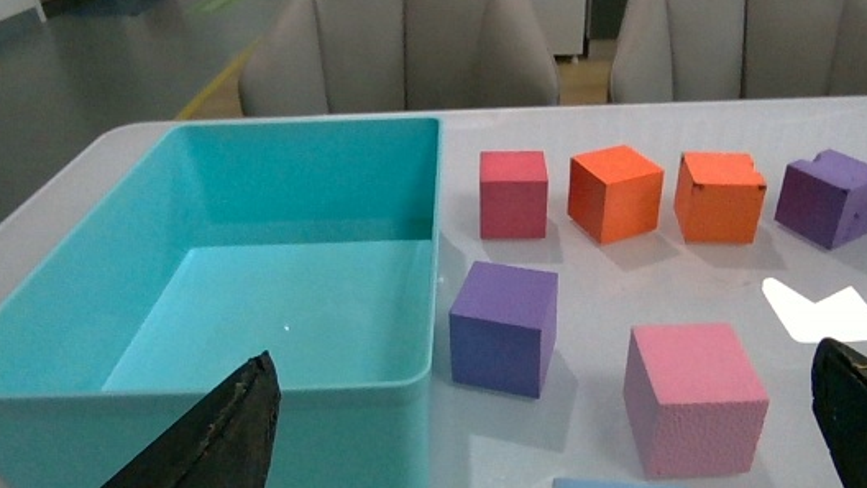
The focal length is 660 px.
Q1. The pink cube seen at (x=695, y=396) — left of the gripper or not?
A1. No

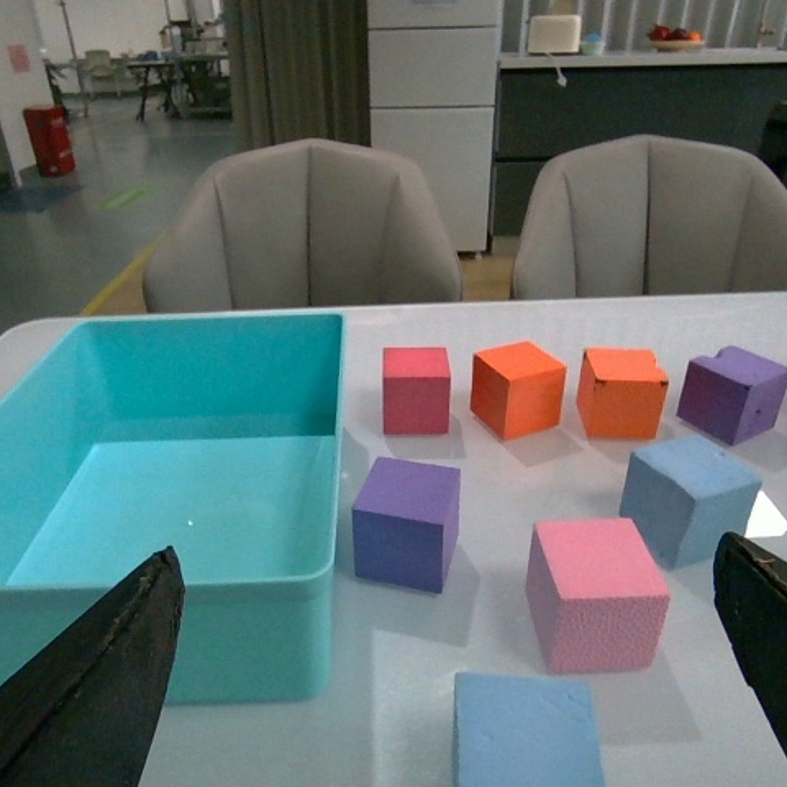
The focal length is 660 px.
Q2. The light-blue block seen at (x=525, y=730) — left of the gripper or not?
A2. No

